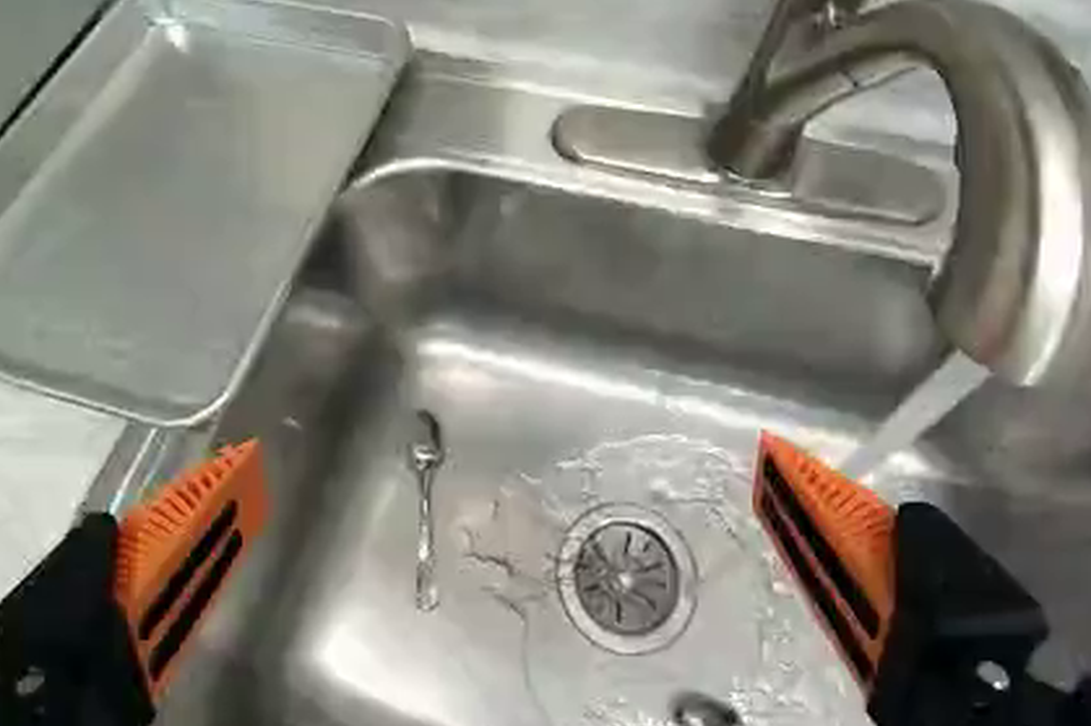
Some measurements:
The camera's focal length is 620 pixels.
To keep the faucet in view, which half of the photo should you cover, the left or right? left
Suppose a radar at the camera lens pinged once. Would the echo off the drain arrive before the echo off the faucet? no
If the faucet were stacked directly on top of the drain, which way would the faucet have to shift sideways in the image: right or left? left
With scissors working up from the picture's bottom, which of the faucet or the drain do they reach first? the drain
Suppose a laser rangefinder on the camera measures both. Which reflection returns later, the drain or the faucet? the drain
